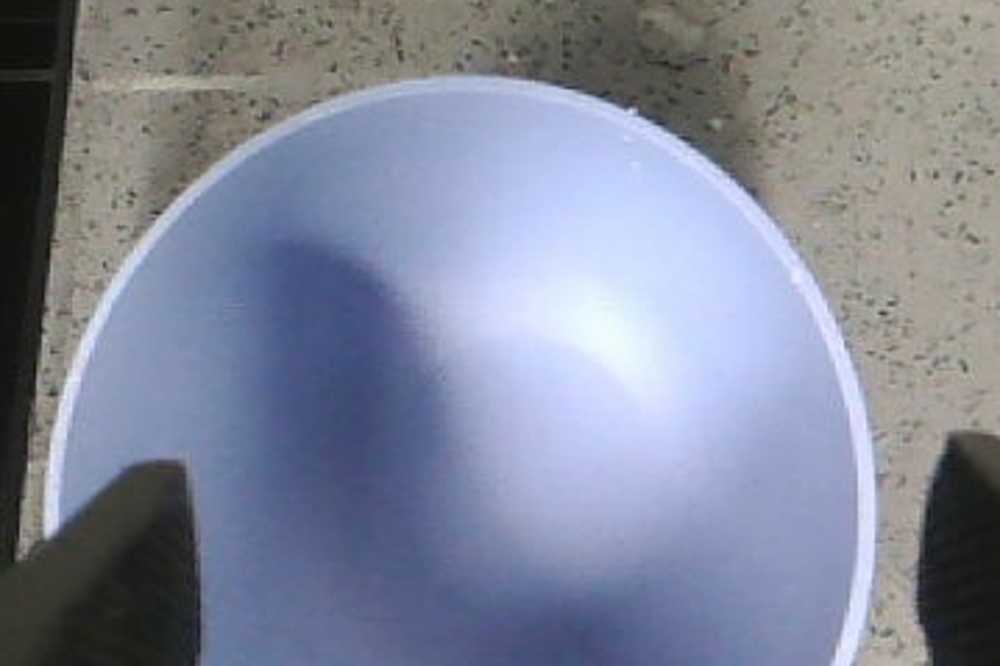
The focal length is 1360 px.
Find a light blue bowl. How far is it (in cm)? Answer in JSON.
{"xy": [474, 486], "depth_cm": 30.3}
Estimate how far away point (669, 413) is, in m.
0.295
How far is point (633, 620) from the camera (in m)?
0.284
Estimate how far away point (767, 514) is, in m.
0.269
